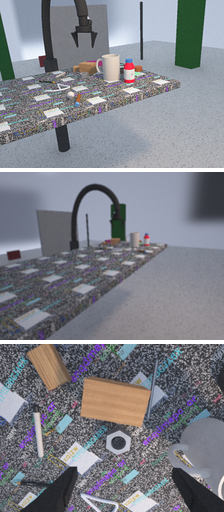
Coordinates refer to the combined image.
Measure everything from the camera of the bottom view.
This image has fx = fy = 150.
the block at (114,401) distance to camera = 18.8cm
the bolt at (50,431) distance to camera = 26.0cm
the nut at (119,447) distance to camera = 25.8cm
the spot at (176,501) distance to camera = 31.1cm
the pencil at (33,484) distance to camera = 29.9cm
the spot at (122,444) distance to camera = 26.2cm
